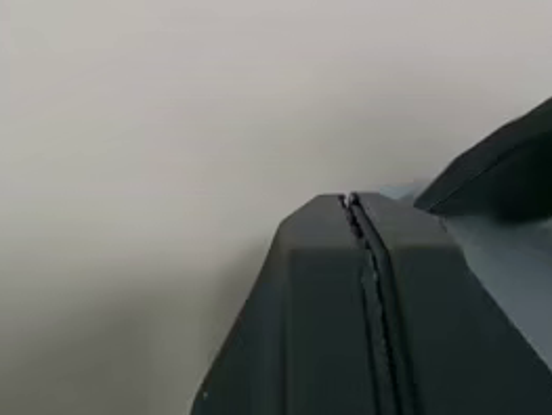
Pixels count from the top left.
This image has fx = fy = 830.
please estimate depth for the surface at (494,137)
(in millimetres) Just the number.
178

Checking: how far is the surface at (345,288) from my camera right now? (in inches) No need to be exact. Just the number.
3

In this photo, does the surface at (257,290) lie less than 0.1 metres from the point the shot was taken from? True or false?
true

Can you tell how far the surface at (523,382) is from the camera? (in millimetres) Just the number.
65

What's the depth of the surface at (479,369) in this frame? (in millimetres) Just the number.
65

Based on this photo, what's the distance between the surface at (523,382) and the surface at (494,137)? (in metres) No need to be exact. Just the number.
0.12

